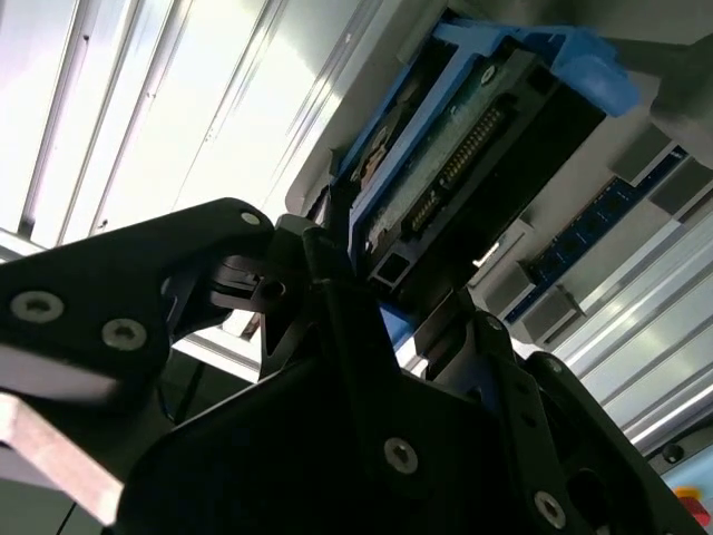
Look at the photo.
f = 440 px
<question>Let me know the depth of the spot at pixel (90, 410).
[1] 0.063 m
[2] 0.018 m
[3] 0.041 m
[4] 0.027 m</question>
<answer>1</answer>
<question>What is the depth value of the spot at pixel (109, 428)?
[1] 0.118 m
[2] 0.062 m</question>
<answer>2</answer>
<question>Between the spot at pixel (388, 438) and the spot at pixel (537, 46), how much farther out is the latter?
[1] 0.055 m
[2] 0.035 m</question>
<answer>2</answer>
